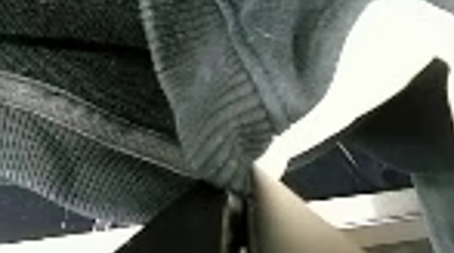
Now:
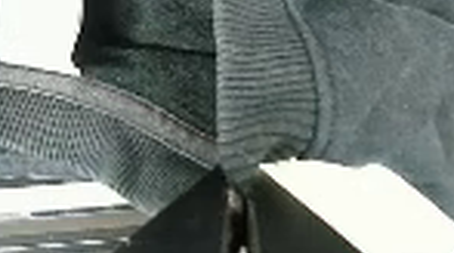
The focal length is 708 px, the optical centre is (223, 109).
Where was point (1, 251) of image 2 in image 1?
out of view
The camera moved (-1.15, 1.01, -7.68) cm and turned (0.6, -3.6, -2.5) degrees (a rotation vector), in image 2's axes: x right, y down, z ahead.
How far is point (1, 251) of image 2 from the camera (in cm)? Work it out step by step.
Match in image 1: out of view, so can't triangulate
Depth ≈ 36.0 cm
